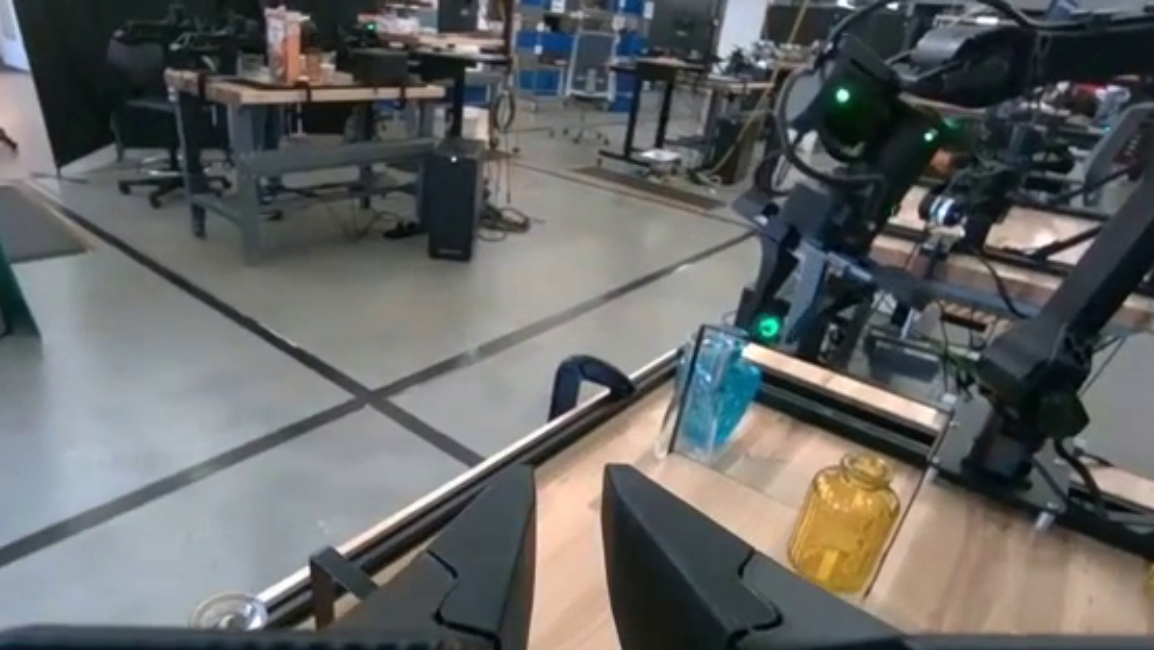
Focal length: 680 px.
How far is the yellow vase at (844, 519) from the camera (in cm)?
47.4
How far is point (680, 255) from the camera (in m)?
4.376
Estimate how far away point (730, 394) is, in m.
0.711
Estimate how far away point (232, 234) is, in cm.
391.0
